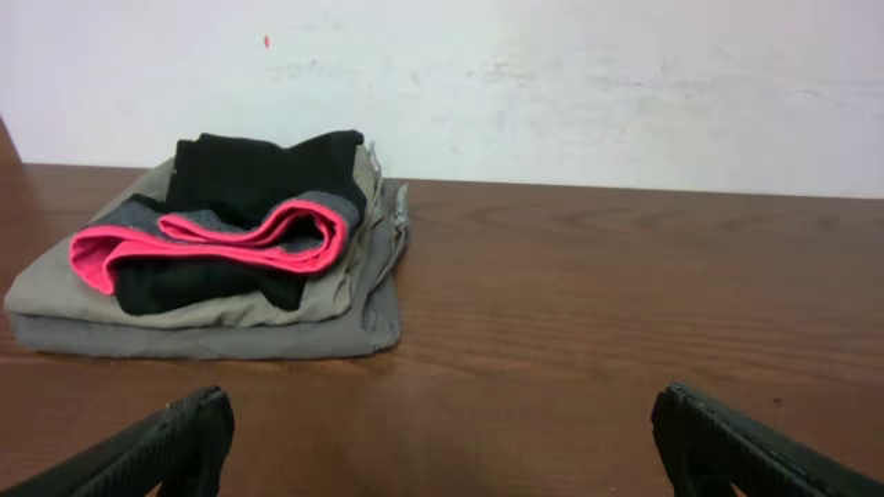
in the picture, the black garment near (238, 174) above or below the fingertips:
above
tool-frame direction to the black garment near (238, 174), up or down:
down
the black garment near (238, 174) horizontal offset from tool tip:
186 millimetres left
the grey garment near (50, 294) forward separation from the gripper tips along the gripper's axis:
188 millimetres
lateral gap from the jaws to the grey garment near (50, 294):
272 millimetres left
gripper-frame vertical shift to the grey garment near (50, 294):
90 millimetres down
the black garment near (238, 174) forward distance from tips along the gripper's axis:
315 millimetres
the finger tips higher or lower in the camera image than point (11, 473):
higher
